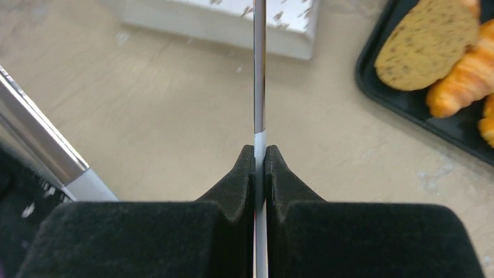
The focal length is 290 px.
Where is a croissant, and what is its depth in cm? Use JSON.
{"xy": [477, 76], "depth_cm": 31.3}
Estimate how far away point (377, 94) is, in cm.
36.0
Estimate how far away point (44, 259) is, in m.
0.031
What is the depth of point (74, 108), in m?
0.345
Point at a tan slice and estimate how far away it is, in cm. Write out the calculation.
Pixel: (429, 39)
Opposite edges: (404, 17), (455, 61)
Apparent size = sqrt((455 - 404)^2 + (61 - 17)^2) = 67 px
Real size: about 7.6 cm
Distance from the camera = focal length * real size / apparent size = 290 * 7.6 / 67 = 32.9 cm
